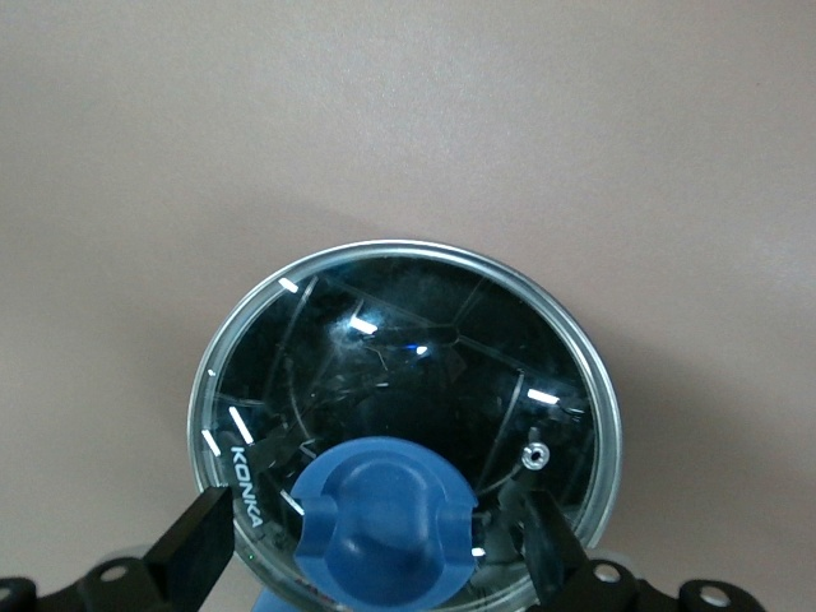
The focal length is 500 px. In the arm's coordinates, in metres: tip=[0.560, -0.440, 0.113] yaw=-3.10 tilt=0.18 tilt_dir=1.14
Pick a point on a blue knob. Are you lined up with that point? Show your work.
Blue knob: pixel (383, 517)
Spot straight below the gripper: (381, 497)
Error right in the image ≈ 0.001 m
Error up in the image ≈ -0.006 m
Image right, in the arm's axes = (cos(yaw), sin(yaw)) = (cos(-3.10), sin(-3.10)) = (-0.999, -0.042)
Image up, in the arm's axes = (-sin(yaw), cos(yaw)) = (0.042, -0.999)
Move = error right × image right + error up × image up = 0.001 × (-0.999, -0.042) + (-0.006) × (0.042, -0.999) = (-0.001, 0.006) m
Goal = tip + move = (0.560, -0.440) + (-0.001, 0.006) = (0.559, -0.434) m
Length of the move = √((-0.001)² + 0.006²) = 0.006 m
Lined up (within 0.02 m)? 0.006 < 0.02, so yes
